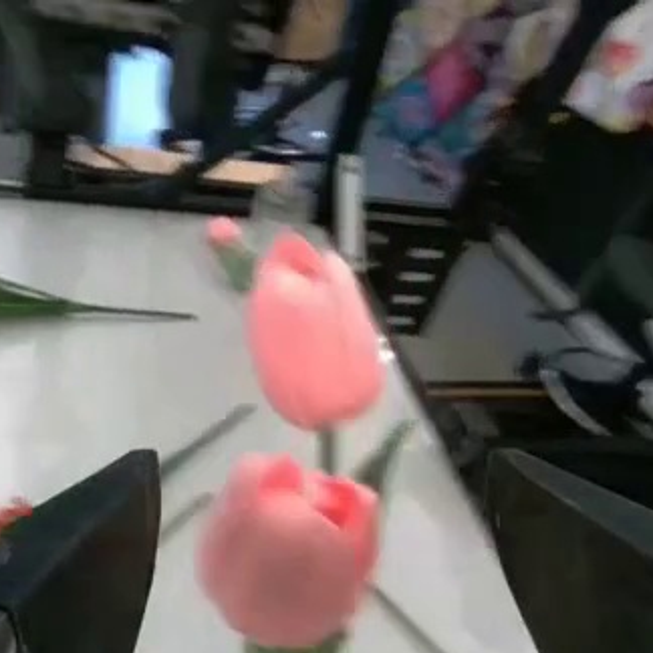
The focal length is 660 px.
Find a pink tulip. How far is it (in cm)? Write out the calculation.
Location: (313, 339)
Endpoints: (251, 345), (369, 312)
Size in the image = √((369 − 251)² + (345 − 312)²) = 123 px
True size ≈ 3.1 cm
Distance from the camera = focal length × true size ÷ size in the image = 660 × 3.1 ÷ 123 = 16.6 cm
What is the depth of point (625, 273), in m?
1.68
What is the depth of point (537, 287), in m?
2.78
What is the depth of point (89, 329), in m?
0.62
